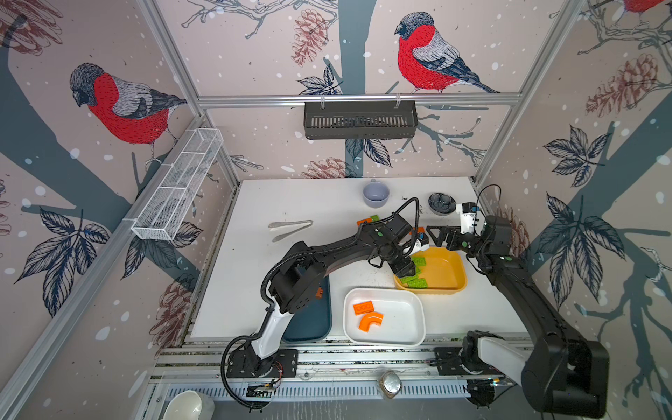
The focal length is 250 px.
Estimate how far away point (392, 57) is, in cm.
88.7
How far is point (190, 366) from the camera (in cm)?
75.6
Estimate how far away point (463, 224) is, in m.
0.75
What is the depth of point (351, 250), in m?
0.59
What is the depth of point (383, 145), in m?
1.17
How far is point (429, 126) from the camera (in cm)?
107.7
